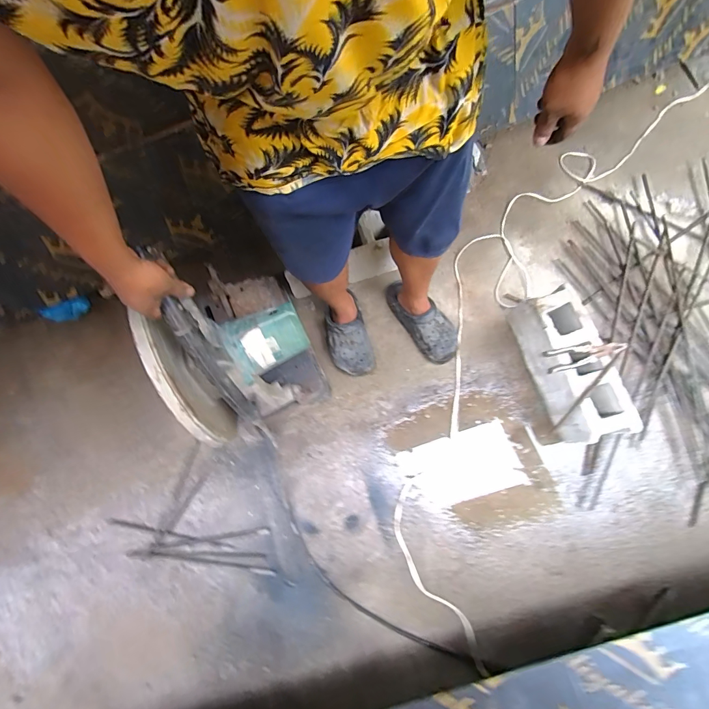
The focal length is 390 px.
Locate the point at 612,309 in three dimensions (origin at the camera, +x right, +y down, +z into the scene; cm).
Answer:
(79.2, -13.8, 114.8)

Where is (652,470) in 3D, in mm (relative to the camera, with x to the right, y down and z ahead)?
(816, 317, 1037)

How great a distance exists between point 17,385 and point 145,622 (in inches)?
31.21

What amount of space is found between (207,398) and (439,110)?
639mm

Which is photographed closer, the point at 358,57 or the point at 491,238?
the point at 358,57

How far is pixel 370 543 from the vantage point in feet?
3.45

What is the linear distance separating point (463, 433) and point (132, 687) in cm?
106.2

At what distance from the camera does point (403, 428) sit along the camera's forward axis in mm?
1131

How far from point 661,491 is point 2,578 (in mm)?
1791

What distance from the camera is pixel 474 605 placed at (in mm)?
989

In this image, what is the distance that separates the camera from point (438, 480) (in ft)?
3.58

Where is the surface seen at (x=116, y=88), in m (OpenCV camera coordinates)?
(-0.607, -0.681, 0.991)

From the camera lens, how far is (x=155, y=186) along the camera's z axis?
1.08 meters

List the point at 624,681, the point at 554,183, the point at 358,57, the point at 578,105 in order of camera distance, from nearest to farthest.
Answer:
the point at 358,57 < the point at 578,105 < the point at 624,681 < the point at 554,183

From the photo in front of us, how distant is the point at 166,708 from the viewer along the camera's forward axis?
0.98 metres

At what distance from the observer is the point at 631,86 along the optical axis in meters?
1.34

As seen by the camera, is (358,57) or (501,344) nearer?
(358,57)

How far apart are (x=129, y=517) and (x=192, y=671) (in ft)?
1.38

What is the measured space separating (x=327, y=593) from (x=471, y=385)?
683mm

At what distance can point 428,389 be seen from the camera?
1.15 metres

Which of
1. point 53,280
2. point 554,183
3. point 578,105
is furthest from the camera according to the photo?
point 554,183

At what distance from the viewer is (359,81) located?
34.0 centimetres

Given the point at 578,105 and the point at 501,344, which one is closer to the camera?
the point at 578,105
